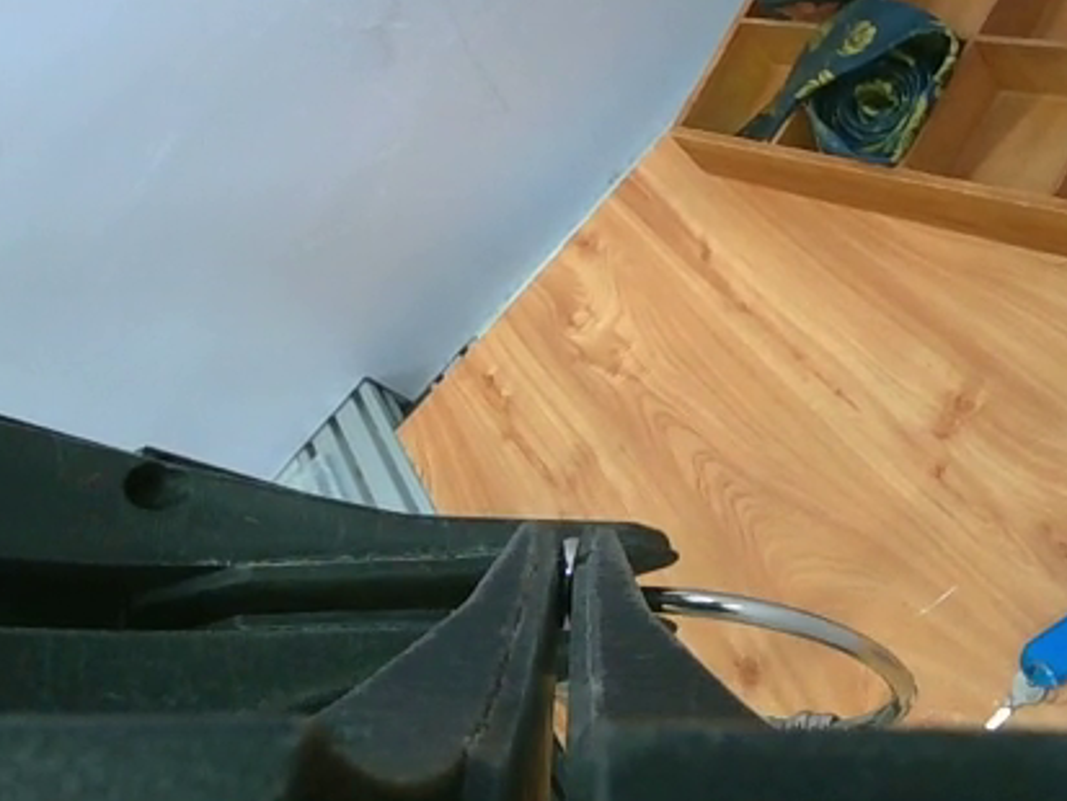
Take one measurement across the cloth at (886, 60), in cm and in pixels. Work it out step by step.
Physical size: about 8.8 cm
Edge pixels: (819, 147), (925, 11)
Size in the image = sqrt((925 - 819)^2 + (147 - 11)^2) = 172 px
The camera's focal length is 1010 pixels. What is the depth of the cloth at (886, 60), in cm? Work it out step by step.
Depth = focal length * physical size / size in the image = 1010 * 8.8 / 172 = 51.7 cm
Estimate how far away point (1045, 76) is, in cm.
53.1
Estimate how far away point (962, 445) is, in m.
0.50
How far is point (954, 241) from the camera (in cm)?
54.9
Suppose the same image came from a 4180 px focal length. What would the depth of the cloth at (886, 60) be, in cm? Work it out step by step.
Depth = focal length * physical size / size in the image = 4180 * 8.8 / 172 = 213.9 cm
